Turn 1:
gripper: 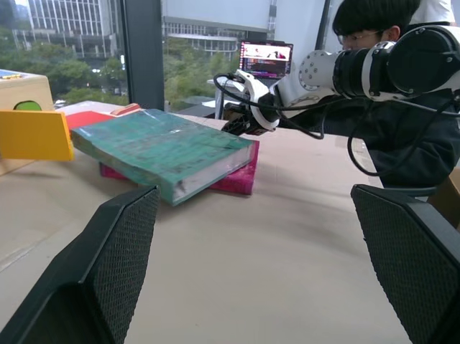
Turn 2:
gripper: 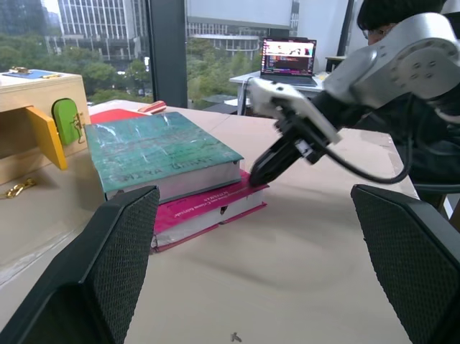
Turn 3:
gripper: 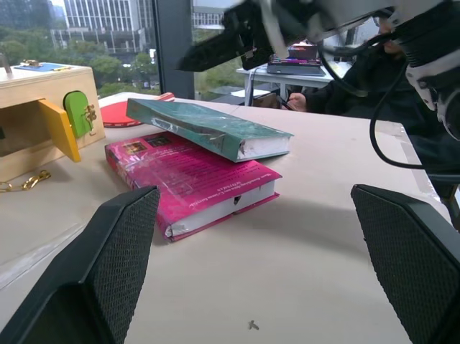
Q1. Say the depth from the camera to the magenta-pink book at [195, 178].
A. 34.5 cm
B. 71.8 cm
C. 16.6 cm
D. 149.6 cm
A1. A

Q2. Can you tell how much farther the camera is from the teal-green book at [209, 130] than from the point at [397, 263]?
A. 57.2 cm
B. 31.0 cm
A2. B

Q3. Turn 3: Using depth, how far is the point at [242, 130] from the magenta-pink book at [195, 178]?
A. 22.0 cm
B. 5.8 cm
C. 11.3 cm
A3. C

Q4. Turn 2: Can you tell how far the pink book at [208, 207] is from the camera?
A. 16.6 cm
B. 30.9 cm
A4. B

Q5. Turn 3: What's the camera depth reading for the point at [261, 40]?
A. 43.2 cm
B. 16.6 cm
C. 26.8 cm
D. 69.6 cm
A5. C

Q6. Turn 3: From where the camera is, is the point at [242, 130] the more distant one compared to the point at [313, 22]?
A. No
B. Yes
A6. B

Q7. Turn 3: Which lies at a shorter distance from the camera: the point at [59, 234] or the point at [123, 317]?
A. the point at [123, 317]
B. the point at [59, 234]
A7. A

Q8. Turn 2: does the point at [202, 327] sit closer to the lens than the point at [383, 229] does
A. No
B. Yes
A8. A

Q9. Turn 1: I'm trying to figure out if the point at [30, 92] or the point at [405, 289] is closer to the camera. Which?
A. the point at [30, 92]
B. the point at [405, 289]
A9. B

